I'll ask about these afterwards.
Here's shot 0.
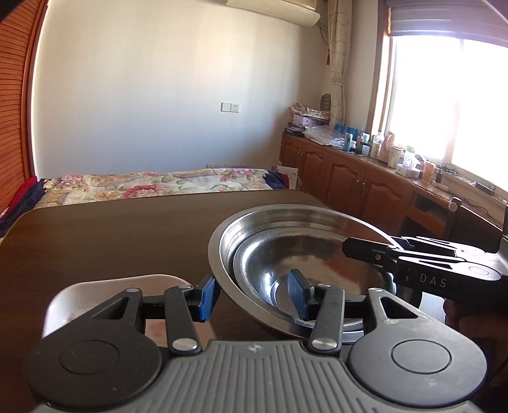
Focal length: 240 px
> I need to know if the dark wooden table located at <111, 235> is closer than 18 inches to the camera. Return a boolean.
True
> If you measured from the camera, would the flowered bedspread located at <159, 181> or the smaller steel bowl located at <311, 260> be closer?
The smaller steel bowl
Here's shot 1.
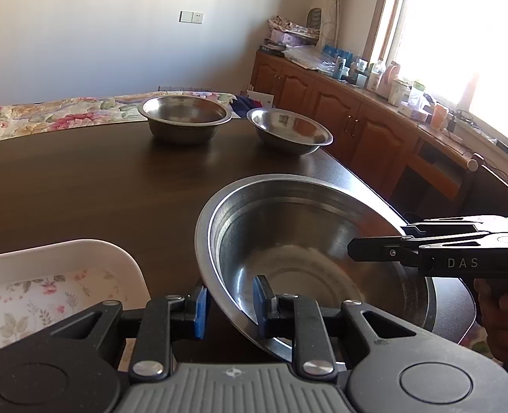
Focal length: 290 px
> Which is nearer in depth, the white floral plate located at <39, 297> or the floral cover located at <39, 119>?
The white floral plate
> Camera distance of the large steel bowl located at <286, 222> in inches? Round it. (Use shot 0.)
9 inches
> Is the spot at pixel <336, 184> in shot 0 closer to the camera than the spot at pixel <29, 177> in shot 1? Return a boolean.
False
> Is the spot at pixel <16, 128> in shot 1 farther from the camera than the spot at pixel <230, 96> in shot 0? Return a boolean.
False
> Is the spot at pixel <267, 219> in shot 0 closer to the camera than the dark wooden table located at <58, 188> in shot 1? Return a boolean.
True
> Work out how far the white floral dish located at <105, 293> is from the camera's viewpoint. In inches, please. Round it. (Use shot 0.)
7 inches
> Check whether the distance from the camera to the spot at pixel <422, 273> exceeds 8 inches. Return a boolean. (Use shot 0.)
False
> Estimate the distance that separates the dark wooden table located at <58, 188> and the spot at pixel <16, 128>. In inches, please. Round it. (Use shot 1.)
39 inches
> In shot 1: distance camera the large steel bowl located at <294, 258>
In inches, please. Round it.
9 inches
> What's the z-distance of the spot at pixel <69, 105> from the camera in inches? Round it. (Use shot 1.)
42 inches
